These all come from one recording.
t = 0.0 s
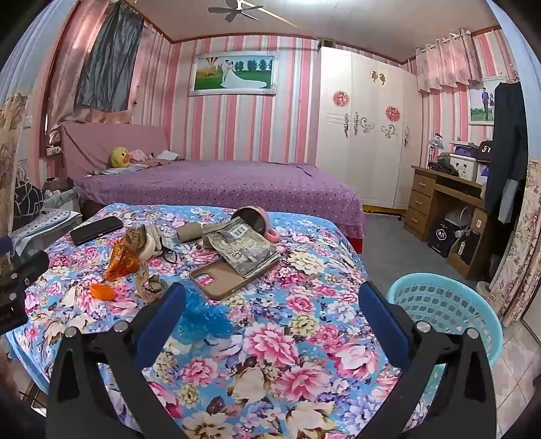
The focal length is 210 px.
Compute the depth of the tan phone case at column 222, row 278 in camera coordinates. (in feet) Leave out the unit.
1.0
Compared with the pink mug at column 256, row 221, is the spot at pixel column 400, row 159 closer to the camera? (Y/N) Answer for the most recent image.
N
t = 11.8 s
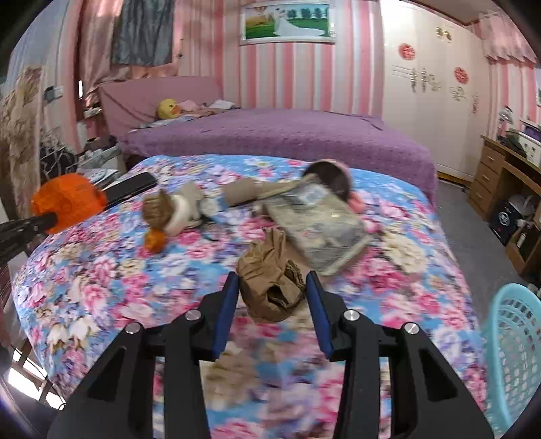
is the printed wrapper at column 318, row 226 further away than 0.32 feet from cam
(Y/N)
Y
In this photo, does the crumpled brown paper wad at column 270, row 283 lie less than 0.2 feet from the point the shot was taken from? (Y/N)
N
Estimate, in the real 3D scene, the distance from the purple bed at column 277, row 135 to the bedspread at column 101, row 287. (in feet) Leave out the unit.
3.1
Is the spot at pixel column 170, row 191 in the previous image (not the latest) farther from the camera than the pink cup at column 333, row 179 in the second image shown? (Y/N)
Y
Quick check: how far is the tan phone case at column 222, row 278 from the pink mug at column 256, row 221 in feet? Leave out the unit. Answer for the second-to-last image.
0.5
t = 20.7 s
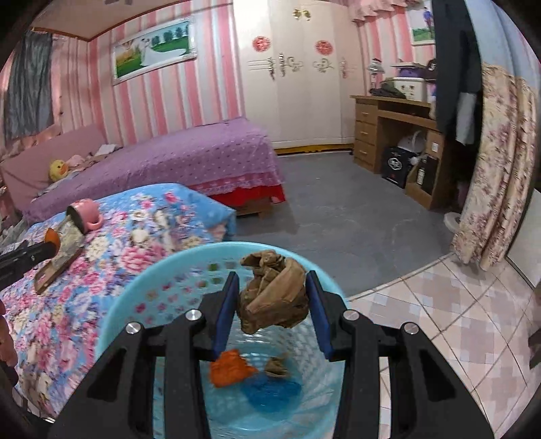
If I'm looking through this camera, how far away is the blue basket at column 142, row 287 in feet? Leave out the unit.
0.7
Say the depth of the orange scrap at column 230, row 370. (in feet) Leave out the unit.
0.9
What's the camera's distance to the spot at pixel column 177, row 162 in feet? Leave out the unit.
3.1
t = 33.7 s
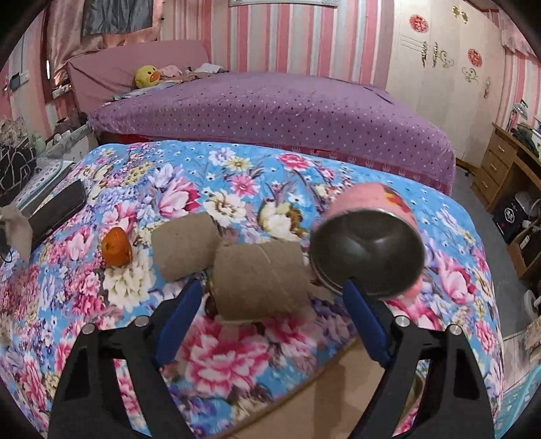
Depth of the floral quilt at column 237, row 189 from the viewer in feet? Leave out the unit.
0.7
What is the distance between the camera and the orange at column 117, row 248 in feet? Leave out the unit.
0.5
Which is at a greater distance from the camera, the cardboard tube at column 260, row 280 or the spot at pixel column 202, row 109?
spot at pixel column 202, row 109
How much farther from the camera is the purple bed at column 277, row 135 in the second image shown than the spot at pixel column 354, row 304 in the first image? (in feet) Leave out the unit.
2.3
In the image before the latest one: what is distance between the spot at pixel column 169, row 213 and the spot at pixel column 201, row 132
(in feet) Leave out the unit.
4.5
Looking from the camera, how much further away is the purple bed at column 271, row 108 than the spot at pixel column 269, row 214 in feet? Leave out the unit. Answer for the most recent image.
1.7
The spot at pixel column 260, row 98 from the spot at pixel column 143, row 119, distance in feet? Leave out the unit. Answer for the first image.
5.6
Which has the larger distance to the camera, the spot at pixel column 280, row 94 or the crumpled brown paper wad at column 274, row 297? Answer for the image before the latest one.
spot at pixel column 280, row 94
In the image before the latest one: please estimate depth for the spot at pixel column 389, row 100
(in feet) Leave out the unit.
4.1
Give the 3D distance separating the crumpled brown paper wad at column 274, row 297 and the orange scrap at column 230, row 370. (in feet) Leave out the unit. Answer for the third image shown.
0.9
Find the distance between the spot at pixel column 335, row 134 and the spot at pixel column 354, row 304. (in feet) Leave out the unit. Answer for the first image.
7.9
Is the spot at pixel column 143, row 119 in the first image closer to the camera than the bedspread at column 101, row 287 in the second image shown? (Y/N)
N
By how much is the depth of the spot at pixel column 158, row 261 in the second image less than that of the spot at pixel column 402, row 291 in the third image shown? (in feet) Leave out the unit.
1.5
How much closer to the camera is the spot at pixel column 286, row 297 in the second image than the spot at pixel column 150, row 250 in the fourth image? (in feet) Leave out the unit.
0.2
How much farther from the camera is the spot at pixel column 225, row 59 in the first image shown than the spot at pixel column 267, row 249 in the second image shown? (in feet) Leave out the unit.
7.5
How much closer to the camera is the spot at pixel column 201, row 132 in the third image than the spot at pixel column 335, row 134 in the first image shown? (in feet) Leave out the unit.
2.4
